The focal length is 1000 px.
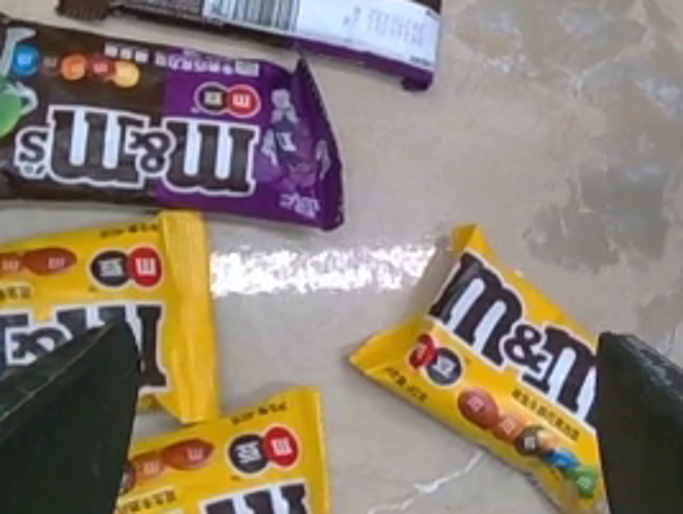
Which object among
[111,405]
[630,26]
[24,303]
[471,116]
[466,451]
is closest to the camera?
[111,405]

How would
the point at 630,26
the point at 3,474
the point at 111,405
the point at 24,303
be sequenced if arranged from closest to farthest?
the point at 3,474 → the point at 111,405 → the point at 24,303 → the point at 630,26

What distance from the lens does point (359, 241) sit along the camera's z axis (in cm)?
34.0

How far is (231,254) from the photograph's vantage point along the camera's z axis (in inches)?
12.92

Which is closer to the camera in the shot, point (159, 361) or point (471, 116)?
point (159, 361)

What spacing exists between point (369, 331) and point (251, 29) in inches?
4.24

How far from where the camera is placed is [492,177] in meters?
0.36

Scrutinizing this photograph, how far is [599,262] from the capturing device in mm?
363

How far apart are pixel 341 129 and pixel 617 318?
4.80 inches

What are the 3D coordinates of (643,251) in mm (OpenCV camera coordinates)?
(114, -2, 368)

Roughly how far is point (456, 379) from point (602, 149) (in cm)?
11.5

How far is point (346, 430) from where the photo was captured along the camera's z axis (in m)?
0.33

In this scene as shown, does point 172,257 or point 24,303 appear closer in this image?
point 24,303

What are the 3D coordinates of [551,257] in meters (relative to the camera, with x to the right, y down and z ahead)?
(0.076, 0.000, 0.358)

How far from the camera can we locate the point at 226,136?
313 mm

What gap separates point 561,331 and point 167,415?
0.13m

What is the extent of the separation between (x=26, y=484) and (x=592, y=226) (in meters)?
0.29

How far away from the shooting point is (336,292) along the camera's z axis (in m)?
0.34

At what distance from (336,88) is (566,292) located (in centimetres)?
11.0

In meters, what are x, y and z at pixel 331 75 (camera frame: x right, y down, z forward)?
(-0.003, -0.064, 0.348)

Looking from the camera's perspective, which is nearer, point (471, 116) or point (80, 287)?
point (80, 287)

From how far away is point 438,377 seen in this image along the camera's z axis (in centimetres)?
31.6

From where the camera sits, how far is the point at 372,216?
0.34 meters
